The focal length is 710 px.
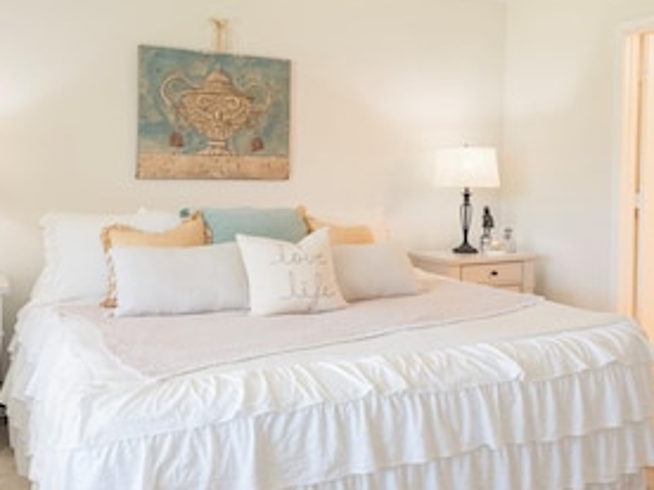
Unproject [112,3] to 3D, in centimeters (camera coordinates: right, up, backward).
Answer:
(-105, 120, -349)

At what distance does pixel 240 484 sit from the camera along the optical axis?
68.5 inches

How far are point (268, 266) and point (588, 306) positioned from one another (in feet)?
7.18

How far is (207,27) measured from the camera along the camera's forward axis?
12.2 ft

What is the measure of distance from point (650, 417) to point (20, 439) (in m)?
2.32

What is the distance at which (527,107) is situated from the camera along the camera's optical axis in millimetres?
4439

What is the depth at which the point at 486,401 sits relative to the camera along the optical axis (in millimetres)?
2062

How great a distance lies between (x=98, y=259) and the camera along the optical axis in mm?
3041

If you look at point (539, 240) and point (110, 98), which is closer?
point (110, 98)

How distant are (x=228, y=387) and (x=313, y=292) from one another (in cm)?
96

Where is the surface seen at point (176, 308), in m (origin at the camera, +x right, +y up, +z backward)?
(-0.55, -0.22, -2.68)

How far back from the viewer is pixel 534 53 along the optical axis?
436 cm

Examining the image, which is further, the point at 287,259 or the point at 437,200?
the point at 437,200

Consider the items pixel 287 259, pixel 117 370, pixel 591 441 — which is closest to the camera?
pixel 117 370

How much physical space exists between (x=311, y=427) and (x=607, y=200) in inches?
107

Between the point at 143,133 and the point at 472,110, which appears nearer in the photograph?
the point at 143,133

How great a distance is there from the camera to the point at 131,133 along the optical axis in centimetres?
359

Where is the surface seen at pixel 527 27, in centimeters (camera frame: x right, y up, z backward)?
(129, 140, -439)

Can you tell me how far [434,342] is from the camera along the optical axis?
2.25m

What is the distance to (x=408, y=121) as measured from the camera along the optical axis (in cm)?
430

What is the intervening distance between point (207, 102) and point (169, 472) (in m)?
2.41

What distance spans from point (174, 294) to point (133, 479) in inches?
43.6

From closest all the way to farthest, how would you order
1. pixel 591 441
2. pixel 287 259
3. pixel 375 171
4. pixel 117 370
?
pixel 117 370
pixel 591 441
pixel 287 259
pixel 375 171
